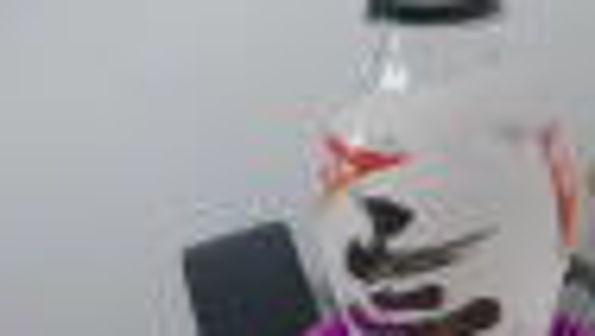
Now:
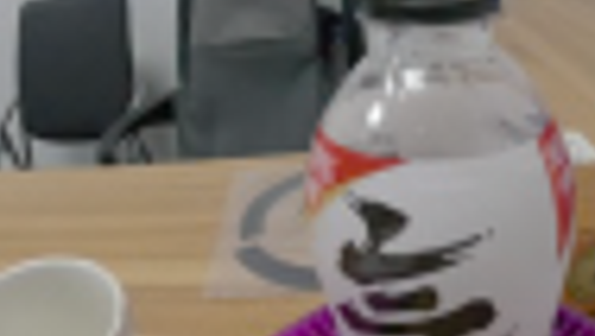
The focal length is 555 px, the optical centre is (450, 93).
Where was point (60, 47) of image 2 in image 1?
[232, 286]
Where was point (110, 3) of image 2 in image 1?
[274, 240]
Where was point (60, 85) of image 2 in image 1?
[241, 320]
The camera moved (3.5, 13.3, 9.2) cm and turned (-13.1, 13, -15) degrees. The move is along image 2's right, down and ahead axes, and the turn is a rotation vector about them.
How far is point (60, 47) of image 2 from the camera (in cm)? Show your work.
Match in image 1: (232, 286)
Lens distortion: too large to triangulate
Depth by eye ≈ 116.0 cm
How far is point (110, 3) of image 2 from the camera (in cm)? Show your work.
Match in image 1: (274, 240)
Lens distortion: too large to triangulate
Depth by eye ≈ 117.7 cm
